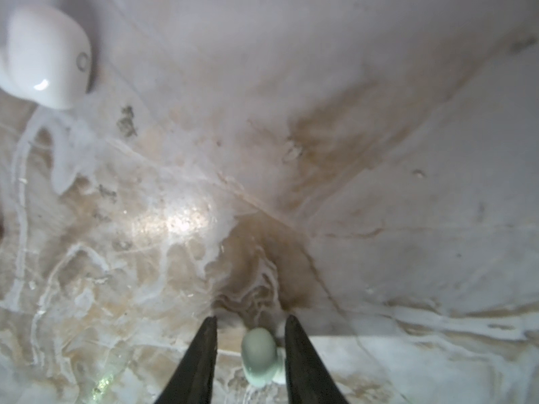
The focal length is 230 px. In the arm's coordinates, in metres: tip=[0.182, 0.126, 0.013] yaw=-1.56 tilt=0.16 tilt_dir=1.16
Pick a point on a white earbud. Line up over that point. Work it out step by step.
White earbud: at (41, 68)
Going straight down, the gripper lands at: (248, 329)
Gap right in the image ≈ -0.046 m
Gap up in the image ≈ 0.090 m
Image right, in the arm's axes = (cos(yaw), sin(yaw)) = (cos(-1.56), sin(-1.56)) = (0.011, -1.000)
Image up, in the arm's axes = (-sin(yaw), cos(yaw)) = (1.000, 0.011)
Move = gap right · image right + gap up · image up = -0.046 · (0.011, -1.000) + 0.090 · (1.000, 0.011) = (0.089, 0.047) m
New position = tip + move = (0.182, 0.126) + (0.089, 0.047) = (0.271, 0.173) m
Distance to move = √(0.089² + 0.047²) = 0.101 m
Lined up already (within 0.02 m)? 0.101 ≥ 0.02, so no
